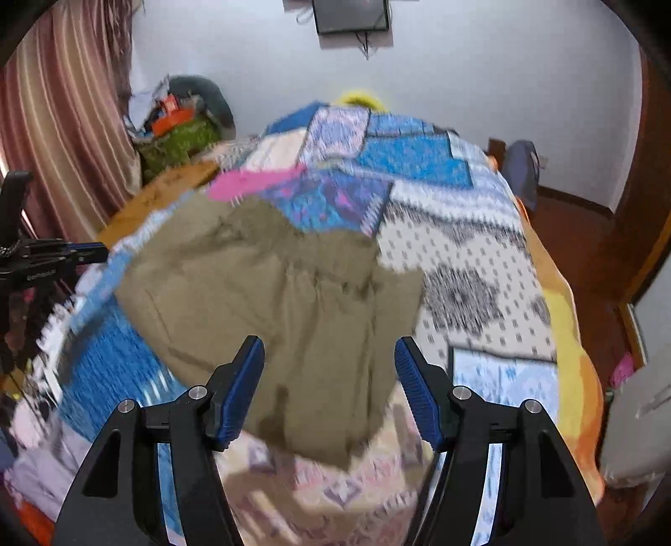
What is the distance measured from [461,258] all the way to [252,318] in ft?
0.847

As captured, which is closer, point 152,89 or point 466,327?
point 466,327

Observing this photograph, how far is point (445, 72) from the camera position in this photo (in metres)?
0.995

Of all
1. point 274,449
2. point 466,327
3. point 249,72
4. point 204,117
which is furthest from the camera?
point 204,117

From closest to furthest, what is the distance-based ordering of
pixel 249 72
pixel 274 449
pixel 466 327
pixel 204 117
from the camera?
pixel 274 449 → pixel 466 327 → pixel 249 72 → pixel 204 117

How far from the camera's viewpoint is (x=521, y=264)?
274mm

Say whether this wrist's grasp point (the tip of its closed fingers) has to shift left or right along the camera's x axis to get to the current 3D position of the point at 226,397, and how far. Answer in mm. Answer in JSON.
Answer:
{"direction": "left", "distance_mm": 33}

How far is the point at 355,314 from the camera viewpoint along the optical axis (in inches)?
7.76

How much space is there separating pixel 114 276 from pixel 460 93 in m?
1.717

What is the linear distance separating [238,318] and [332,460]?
0.121 m

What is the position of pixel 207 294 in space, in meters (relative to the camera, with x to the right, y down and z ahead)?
(-0.102, 0.013, 0.203)

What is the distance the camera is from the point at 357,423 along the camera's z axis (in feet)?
0.461

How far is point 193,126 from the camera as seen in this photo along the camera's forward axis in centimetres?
132.5

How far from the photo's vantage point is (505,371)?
0.186m

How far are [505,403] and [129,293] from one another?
14.83 inches

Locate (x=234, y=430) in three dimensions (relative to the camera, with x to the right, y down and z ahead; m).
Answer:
(-0.029, 0.047, 0.066)

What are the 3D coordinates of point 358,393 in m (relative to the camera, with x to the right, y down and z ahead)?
(0.020, 0.073, 0.154)

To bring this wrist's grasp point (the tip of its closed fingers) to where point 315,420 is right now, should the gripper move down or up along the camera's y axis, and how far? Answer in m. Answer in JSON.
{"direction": "down", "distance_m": 0.049}

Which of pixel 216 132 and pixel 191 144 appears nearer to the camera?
pixel 191 144

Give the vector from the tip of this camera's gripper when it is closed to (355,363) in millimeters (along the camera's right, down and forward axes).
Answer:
(17, 21, 39)

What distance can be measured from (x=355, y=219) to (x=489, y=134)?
149.7cm

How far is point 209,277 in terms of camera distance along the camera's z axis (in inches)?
8.58

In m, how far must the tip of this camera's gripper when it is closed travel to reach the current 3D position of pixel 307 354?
0.048

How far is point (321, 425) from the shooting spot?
138 millimetres

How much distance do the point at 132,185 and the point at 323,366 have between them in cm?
192.1

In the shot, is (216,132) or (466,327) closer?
(466,327)

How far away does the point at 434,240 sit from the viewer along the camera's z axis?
1.066 feet
